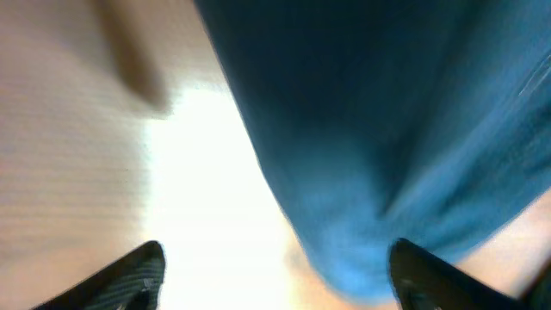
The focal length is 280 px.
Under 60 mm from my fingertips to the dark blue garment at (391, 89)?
No.
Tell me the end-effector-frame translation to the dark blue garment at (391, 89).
61 mm to the right, 38 mm up and 78 mm forward.
